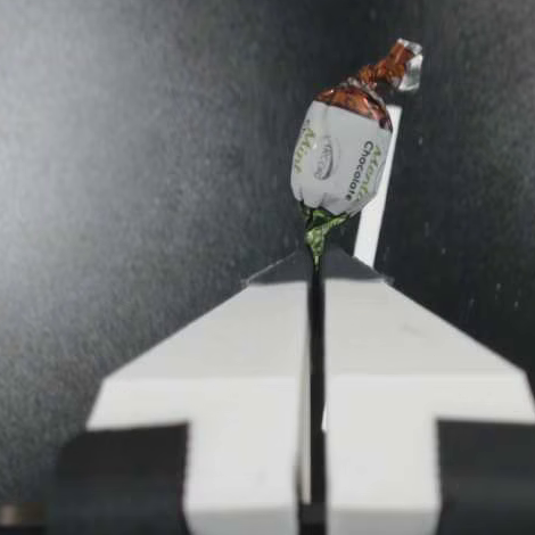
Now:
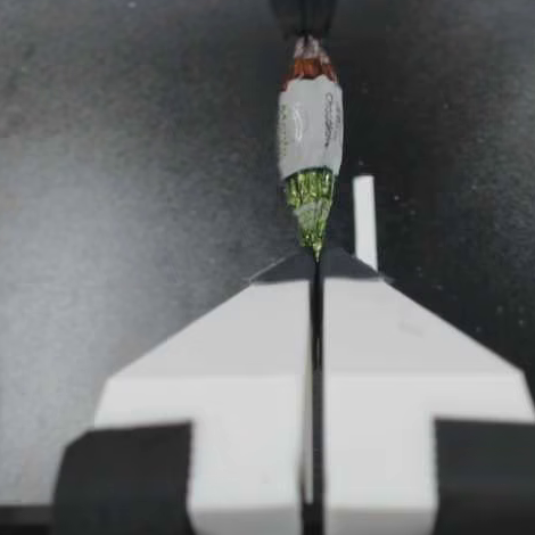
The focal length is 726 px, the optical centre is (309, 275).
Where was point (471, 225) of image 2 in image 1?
[494, 194]
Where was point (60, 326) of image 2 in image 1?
[30, 202]
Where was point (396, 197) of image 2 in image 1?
[424, 144]
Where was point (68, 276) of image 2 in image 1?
[47, 147]
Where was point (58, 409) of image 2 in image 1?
[15, 293]
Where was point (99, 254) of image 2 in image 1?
[85, 131]
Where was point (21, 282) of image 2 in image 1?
out of view
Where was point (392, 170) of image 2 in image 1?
[426, 112]
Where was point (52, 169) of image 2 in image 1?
[45, 16]
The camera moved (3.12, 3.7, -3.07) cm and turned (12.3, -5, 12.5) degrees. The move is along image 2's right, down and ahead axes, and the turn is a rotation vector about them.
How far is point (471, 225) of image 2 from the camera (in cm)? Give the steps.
In image 1: (494, 194)
Lens distortion: small
Corrected for the turn = (494, 194) rotated by (-12.3, 5, -12.5) degrees = (556, 303)
Parallax in x = 556 - 471 = 85 px
Pixels from centre = 556 - 309 = 247 px
Depth = (focal length × move right - pixels from centre × move ahead) / parallax = (726 × 3.12 - 247 × (-3.07)) / 85 = (2265.12 - (-758.29)) / 85 = 3023.41 / 85 = 35.6 cm
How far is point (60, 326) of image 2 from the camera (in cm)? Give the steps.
In image 1: (30, 202)
Lens distortion: small
Corrected for the turn = (30, 202) rotated by (-12.3, 5, -12.5) degrees = (106, 412)
Parallax in y = 412 - 326 = 86 px
Pixels from centre = 412 - 275 = 137 px
Depth = (focal length × move down - pixels from centre × move ahead) / parallax = (726 × 3.7 - 137 × (-3.07)) / 86 = (2686.2 - (-420.59)) / 86 = 3106.79 / 86 = 36.1 cm
